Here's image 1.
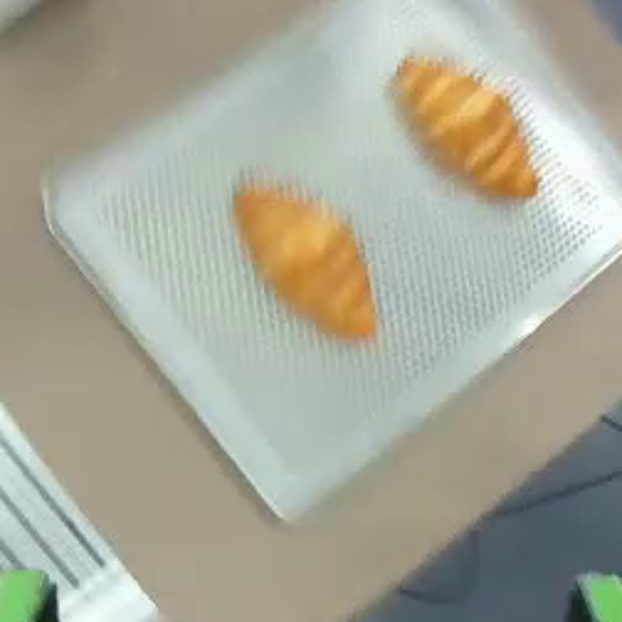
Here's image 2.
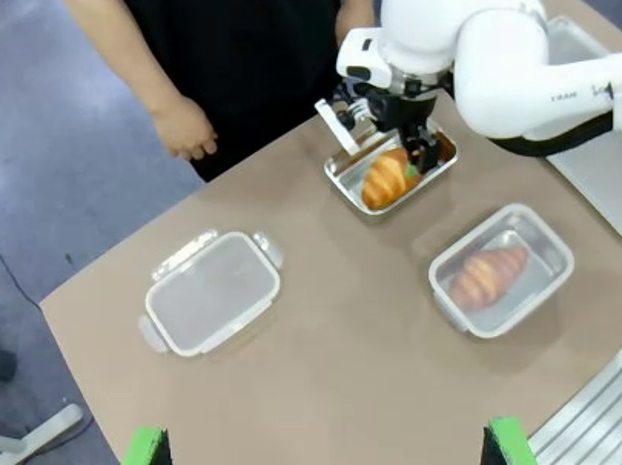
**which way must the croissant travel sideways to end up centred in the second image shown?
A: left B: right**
A

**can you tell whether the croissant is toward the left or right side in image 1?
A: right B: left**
A

